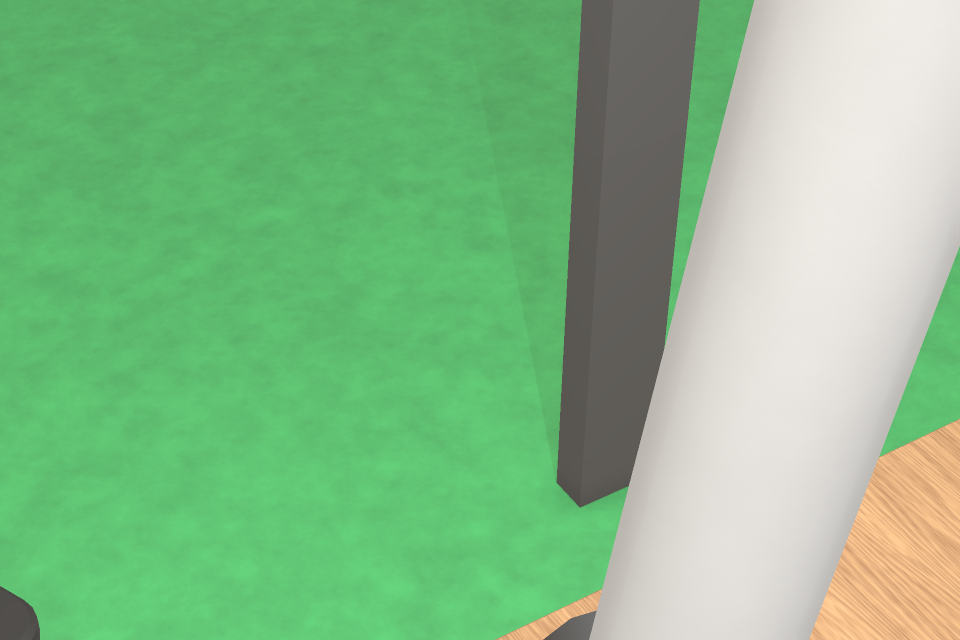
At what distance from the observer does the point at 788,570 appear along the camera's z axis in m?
0.57

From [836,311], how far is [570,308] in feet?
5.26

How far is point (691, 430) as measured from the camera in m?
0.55

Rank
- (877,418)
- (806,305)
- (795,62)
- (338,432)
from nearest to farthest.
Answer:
(795,62) → (806,305) → (877,418) → (338,432)

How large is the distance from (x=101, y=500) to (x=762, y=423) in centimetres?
186.0

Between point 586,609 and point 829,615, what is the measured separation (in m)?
0.15

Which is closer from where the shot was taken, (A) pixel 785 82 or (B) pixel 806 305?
(A) pixel 785 82

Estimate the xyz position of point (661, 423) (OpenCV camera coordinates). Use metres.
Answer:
(0.061, 0.035, 0.561)

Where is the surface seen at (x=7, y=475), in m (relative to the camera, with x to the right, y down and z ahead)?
(-0.658, 0.217, 2.306)

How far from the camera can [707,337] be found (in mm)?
525

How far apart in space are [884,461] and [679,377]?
65.0cm

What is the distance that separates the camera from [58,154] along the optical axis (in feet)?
9.66

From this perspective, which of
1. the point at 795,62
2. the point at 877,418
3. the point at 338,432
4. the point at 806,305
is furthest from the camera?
the point at 338,432

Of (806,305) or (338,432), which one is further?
(338,432)

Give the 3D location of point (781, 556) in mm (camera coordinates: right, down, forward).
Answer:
(102, 80, 560)

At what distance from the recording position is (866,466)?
0.55 metres

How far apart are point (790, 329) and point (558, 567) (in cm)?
171.0

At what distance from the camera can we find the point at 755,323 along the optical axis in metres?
0.51

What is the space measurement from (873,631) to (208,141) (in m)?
2.15

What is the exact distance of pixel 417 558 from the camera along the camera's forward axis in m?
2.19

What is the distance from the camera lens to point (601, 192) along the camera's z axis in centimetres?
193.9

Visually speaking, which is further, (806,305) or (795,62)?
(806,305)

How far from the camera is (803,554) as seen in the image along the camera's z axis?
0.56 metres
